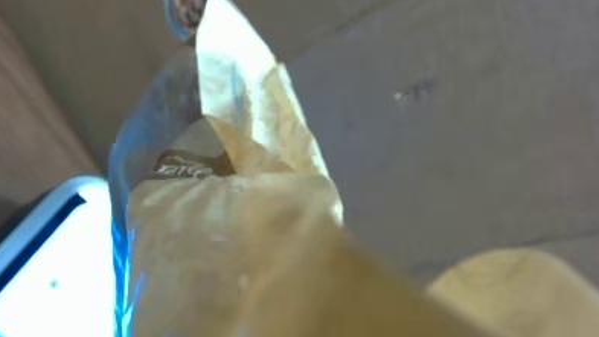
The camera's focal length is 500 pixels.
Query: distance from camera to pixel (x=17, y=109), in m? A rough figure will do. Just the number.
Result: 0.31
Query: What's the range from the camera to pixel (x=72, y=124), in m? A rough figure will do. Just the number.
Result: 0.34
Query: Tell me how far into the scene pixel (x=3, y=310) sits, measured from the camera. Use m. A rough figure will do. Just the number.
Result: 0.20
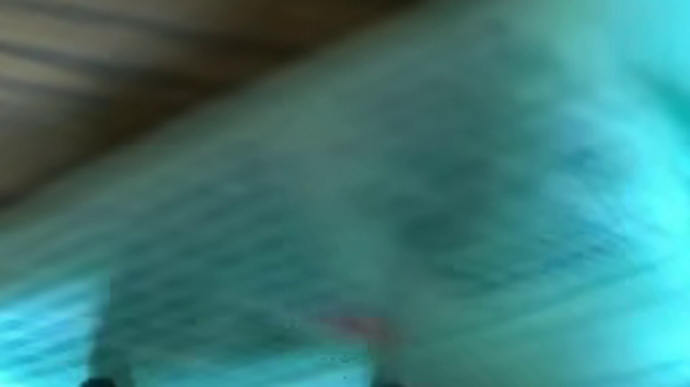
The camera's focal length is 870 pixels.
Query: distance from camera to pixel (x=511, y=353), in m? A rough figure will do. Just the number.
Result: 0.11
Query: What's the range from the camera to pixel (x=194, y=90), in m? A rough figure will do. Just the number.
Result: 0.11
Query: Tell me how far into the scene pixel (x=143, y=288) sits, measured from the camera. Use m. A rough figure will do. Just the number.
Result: 0.11
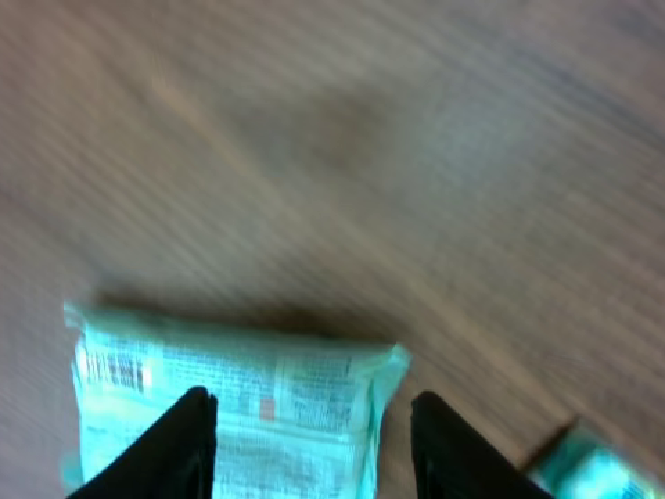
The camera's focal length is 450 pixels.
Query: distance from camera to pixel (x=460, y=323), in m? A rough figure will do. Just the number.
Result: 0.18
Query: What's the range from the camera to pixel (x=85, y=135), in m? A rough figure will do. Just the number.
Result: 0.17
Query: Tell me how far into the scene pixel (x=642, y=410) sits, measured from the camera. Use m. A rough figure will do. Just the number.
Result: 0.18
